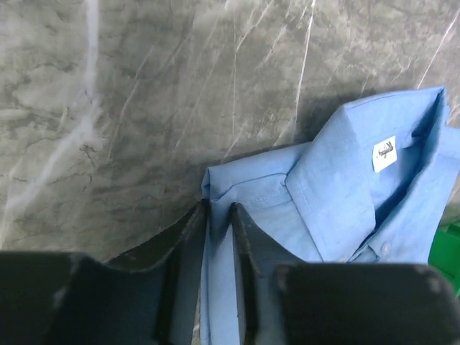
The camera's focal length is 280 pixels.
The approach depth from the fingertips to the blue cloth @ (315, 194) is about 1.5 centimetres.
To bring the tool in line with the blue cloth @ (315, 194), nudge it right.
